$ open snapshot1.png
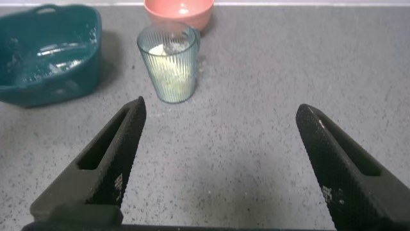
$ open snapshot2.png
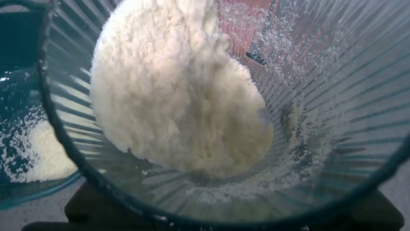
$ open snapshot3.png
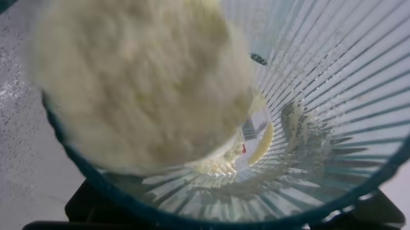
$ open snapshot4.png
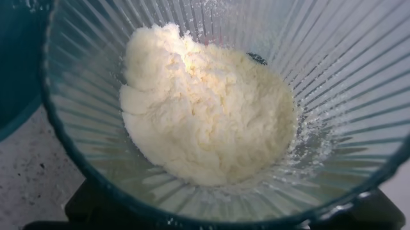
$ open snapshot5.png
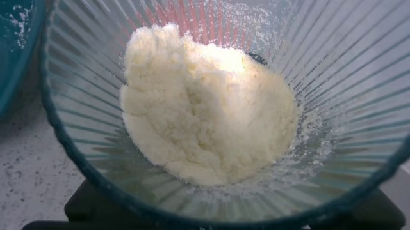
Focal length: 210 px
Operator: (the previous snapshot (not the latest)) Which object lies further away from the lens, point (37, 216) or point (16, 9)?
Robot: point (37, 216)
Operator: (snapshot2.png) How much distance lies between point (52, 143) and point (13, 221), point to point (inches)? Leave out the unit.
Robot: 3.3
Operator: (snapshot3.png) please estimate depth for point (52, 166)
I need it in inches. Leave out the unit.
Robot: 15.9
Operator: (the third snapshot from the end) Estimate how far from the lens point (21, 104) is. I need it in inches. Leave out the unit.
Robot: 9.4
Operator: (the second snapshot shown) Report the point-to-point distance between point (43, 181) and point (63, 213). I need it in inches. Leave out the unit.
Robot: 1.6
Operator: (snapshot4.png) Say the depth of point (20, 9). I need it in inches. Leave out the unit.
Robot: 6.3
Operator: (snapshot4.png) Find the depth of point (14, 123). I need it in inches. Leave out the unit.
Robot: 4.7
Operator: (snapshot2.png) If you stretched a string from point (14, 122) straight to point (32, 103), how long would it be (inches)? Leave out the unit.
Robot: 1.2
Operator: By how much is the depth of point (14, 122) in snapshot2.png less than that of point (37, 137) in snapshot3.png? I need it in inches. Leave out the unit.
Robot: 2.0
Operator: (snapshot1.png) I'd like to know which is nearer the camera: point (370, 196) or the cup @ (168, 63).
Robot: point (370, 196)
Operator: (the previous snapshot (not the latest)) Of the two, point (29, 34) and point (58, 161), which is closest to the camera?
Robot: point (29, 34)
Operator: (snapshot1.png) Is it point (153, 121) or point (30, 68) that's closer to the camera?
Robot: point (153, 121)
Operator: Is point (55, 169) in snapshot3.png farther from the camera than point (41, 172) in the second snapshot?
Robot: Yes
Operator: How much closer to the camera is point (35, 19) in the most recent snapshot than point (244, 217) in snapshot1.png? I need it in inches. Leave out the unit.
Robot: 3.0
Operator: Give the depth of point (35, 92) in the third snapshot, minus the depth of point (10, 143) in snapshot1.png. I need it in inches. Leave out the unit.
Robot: -2.7
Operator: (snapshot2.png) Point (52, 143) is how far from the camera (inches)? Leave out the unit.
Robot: 9.6
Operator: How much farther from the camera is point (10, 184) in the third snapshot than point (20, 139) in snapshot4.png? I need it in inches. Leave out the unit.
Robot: 4.5
